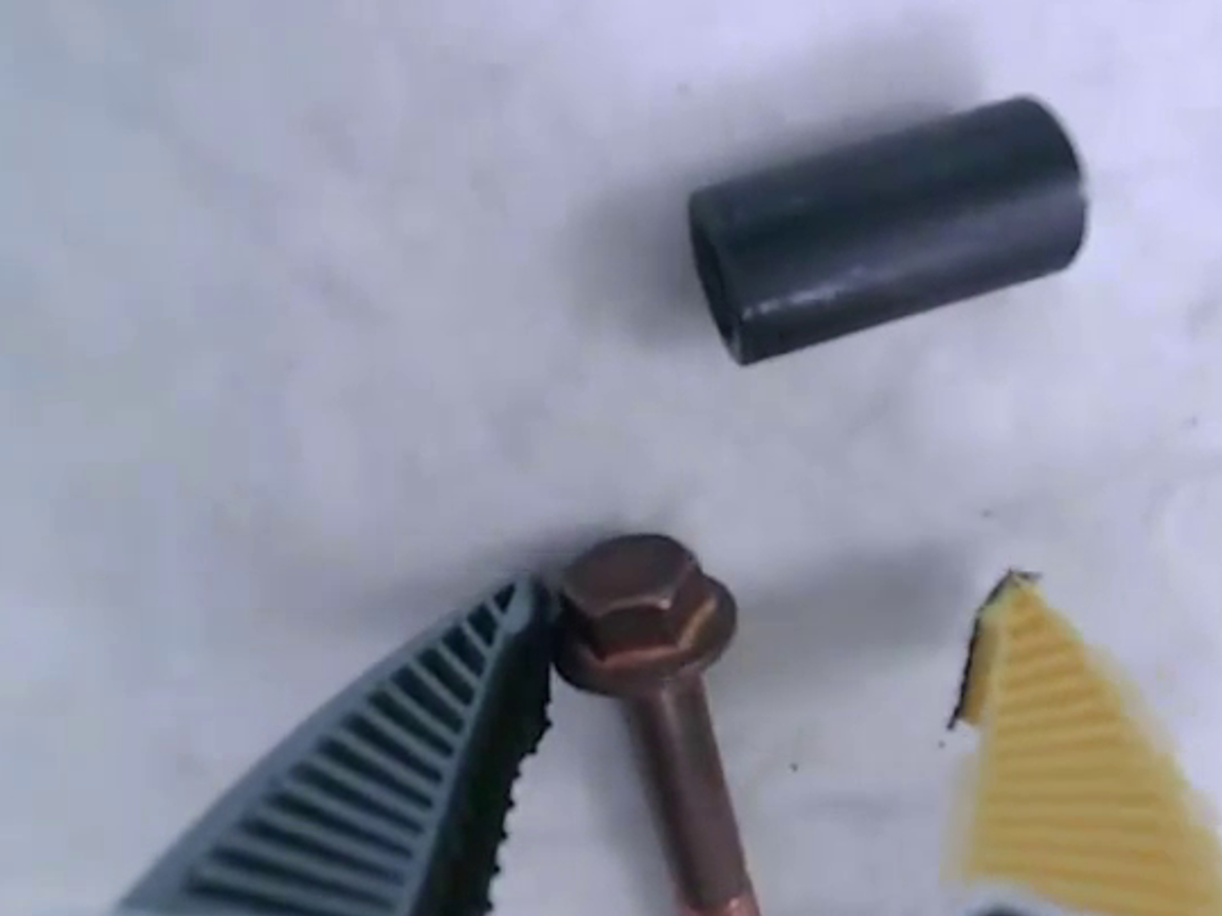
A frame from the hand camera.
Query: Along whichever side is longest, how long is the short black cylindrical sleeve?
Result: 41 mm.
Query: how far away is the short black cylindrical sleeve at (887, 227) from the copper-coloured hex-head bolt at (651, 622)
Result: 51 mm.
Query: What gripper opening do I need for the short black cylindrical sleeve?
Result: 19 mm.
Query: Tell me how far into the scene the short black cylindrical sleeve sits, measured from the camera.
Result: 107 mm.
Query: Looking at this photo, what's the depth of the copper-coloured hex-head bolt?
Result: 119 mm.
